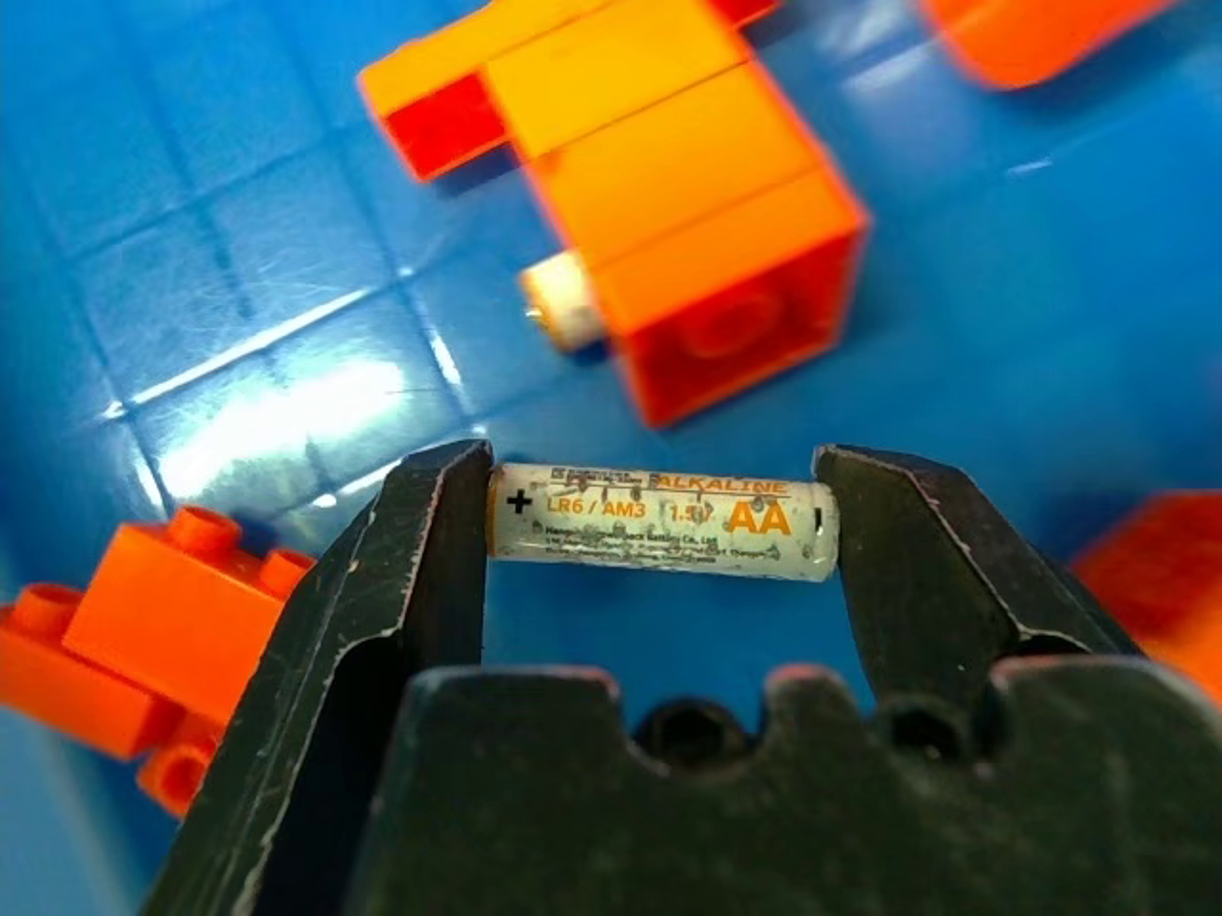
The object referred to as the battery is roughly 4.9 cm long.
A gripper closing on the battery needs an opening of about 1.3 cm.
